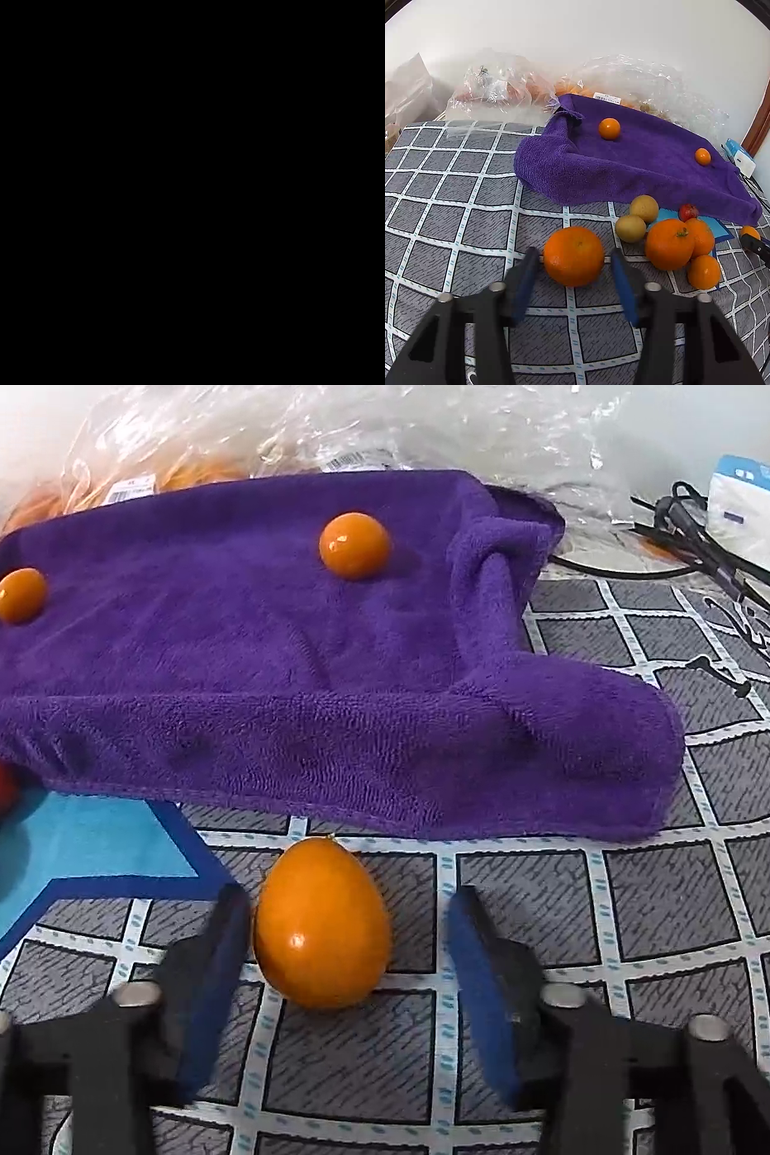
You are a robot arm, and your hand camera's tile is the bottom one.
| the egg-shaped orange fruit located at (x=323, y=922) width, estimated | 3.1 centimetres |
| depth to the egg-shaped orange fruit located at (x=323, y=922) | 10.0 centimetres |
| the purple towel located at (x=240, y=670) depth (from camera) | 19.0 centimetres |
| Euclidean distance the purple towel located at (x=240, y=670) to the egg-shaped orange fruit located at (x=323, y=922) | 11.9 centimetres |
